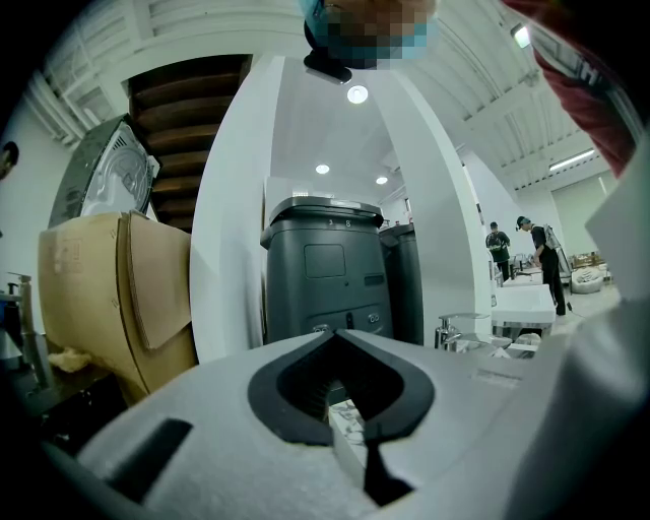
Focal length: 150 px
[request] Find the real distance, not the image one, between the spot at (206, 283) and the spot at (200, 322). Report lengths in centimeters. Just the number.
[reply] 11.1
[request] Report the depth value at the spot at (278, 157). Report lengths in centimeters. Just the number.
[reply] 467.1
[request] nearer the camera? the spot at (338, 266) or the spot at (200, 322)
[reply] spot at (200, 322)
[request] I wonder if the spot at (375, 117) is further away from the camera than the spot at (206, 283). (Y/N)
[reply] Y
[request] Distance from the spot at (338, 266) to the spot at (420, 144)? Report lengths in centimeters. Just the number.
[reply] 62.3
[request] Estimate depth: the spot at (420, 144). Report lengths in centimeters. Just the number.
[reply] 50.2
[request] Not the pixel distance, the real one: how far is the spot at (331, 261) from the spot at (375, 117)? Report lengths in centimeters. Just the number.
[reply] 524.5
